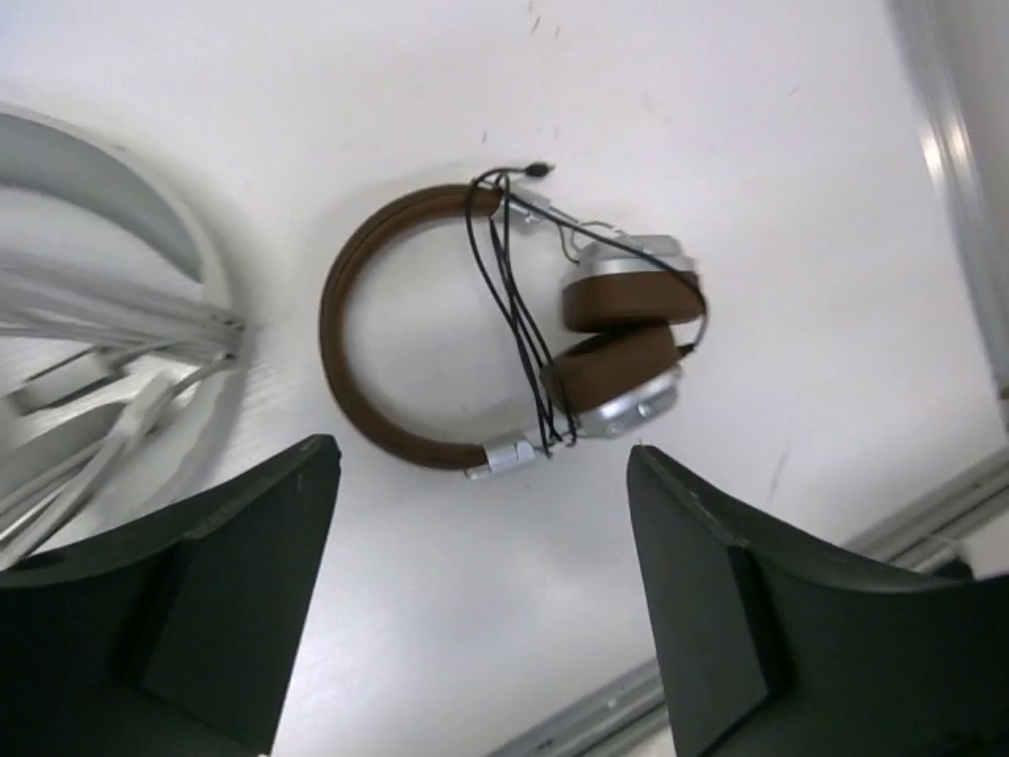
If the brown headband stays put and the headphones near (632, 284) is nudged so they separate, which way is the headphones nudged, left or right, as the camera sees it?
right
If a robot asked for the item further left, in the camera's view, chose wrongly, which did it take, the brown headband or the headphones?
the headphones
